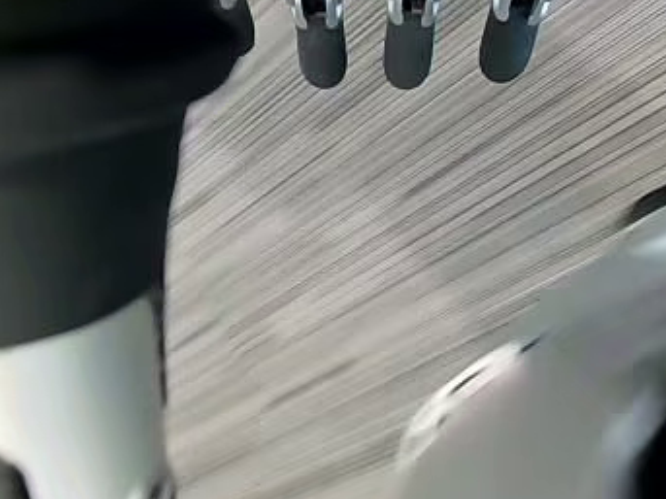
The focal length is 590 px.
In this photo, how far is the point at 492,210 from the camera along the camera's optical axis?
539mm

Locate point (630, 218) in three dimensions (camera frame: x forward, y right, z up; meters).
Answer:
(0.490, 0.256, 0.027)

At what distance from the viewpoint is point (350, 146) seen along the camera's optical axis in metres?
0.586

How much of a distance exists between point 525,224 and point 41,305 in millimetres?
512

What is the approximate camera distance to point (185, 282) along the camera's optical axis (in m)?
0.725

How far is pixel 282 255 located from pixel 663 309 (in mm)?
468

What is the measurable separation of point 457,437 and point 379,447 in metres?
0.458

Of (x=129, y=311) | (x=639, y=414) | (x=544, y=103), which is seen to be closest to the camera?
(x=129, y=311)

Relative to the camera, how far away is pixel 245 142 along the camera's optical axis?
64.3cm

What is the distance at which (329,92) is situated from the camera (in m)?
0.585

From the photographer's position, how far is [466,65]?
0.518 metres

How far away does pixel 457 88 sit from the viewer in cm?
52.6

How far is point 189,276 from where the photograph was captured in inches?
28.33

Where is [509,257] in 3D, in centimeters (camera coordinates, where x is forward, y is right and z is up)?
(54.0, 16.6, -0.7)

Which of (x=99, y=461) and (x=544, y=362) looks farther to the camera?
(x=544, y=362)

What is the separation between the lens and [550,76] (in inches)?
19.32

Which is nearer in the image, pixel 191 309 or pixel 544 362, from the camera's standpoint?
pixel 544 362

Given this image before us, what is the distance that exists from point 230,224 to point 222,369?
0.181 metres

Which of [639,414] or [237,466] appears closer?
[639,414]

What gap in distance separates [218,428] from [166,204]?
2.380 ft

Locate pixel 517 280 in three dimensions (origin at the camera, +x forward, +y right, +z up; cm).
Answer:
(54.1, 17.3, -2.9)

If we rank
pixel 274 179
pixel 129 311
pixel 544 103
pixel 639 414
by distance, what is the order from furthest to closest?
pixel 274 179, pixel 544 103, pixel 639 414, pixel 129 311

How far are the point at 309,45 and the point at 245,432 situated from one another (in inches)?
24.86
